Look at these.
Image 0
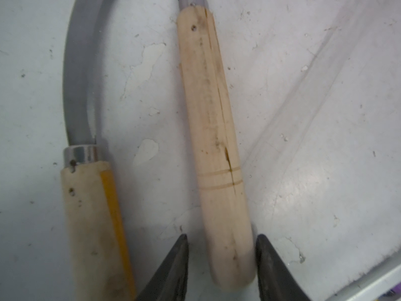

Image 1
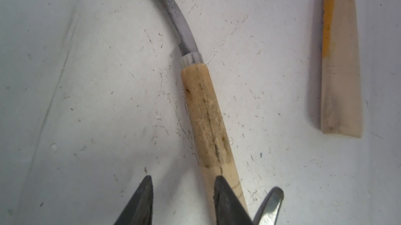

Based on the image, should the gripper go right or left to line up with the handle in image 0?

left

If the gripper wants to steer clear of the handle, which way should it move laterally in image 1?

left

